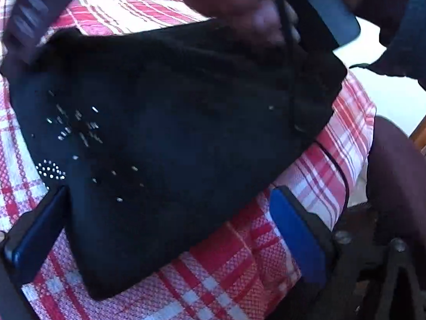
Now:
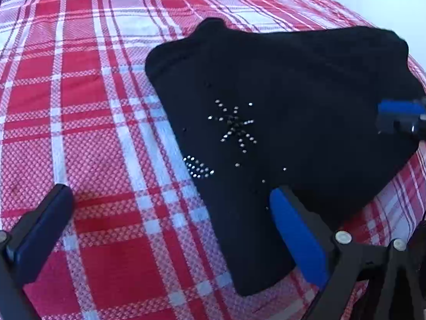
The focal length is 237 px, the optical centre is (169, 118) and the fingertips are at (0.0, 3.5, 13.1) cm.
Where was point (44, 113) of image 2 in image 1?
out of view
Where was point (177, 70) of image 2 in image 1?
[33, 82]
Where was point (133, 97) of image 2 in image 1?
[1, 109]
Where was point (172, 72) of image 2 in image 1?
[29, 84]
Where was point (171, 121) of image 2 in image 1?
[22, 128]
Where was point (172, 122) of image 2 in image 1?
[23, 129]
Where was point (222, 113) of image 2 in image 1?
[62, 117]
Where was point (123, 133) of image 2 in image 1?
out of view
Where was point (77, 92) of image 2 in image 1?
out of view
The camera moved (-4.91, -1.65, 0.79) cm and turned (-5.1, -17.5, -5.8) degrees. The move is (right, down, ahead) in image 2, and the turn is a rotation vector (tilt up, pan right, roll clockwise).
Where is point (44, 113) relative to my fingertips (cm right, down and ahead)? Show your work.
In image 1: out of view, so can't triangulate
Depth by eye ~ 14.3 cm
Right of the camera ~ -8.4 cm
Down from the camera ~ -0.4 cm
From the fingertips = (right, down, depth) - fingertips = (-8.4, -0.4, 14.3) - (0.0, 3.5, 13.1) = (-8.4, -3.9, 1.2) cm
Would the fingertips close on that exact spot? no
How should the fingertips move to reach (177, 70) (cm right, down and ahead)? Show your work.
In image 1: (33, 82)
Lens distortion: too large to triangulate
Depth by eye ~ 15.4 cm
Right of the camera = (x - centre x) * depth / focal length = (177 - 169) * 15.4 / 237 = 0.5 cm
Down from the camera = (y - centre y) * depth / focal length = (70 - 118) * 15.4 / 237 = -3.1 cm
From the fingertips = (right, down, depth) - fingertips = (0.5, -3.1, 15.4) - (0.0, 3.5, 13.1) = (0.5, -6.6, 2.3) cm
Would the fingertips close on that exact spot? no
